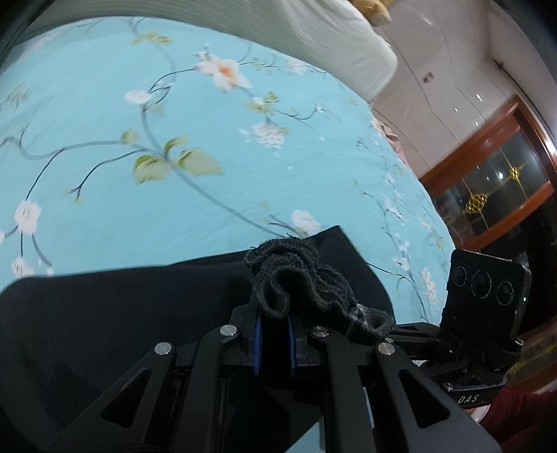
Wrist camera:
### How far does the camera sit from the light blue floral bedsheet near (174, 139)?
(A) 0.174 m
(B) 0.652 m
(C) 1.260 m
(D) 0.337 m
(A) 0.174 m

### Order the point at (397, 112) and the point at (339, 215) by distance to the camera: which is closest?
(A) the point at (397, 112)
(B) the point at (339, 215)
(B) the point at (339, 215)

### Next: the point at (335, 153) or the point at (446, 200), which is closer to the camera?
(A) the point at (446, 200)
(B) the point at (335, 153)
(B) the point at (335, 153)

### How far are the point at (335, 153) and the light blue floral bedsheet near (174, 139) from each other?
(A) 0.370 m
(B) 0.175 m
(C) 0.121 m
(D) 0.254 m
(D) 0.254 m

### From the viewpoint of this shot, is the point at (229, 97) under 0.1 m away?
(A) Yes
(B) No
(B) No

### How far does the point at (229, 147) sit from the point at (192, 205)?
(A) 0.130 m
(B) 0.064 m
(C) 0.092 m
(C) 0.092 m

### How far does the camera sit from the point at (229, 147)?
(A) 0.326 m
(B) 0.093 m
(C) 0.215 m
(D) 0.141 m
(C) 0.215 m

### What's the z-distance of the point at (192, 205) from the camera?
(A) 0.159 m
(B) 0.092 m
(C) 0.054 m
(A) 0.159 m

